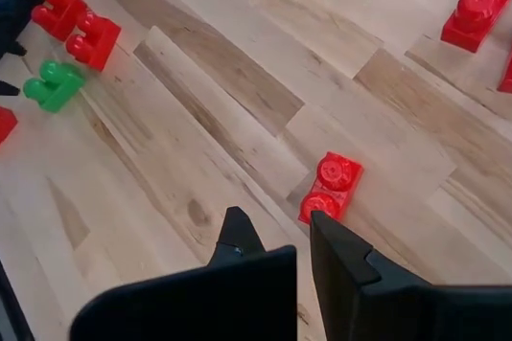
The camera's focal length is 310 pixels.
Judging from the image, the green block is about 0.06 m long.
